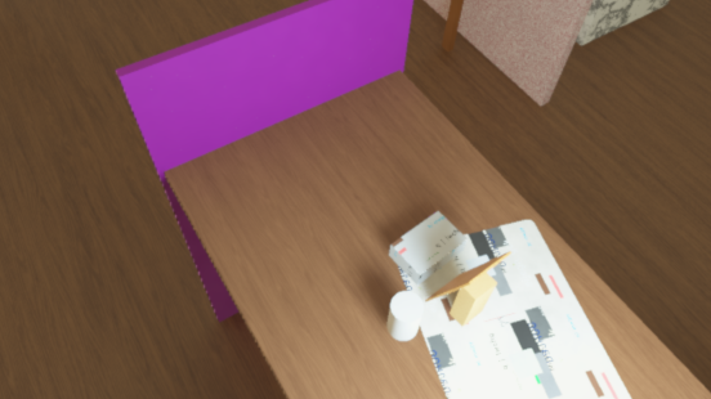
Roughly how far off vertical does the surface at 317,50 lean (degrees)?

0

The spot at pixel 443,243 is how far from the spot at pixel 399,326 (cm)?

18.8

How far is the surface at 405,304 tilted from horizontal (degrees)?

0

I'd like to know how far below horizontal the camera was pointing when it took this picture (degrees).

56

